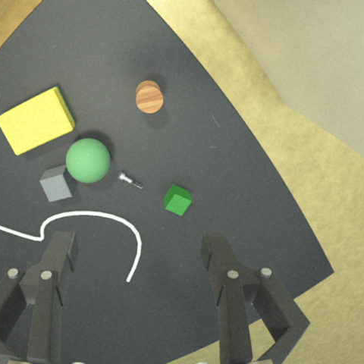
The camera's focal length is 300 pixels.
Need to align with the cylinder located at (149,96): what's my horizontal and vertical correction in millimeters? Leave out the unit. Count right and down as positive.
[+11, -25]
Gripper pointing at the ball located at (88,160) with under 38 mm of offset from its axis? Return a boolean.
false
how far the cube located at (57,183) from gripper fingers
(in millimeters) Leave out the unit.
262
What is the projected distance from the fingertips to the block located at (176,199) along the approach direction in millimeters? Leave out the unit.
230
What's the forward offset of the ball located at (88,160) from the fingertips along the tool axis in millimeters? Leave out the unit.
203
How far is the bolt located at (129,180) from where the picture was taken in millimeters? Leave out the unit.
413
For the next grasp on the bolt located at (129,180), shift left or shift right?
left
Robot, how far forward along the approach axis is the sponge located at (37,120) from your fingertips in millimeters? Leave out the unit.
230
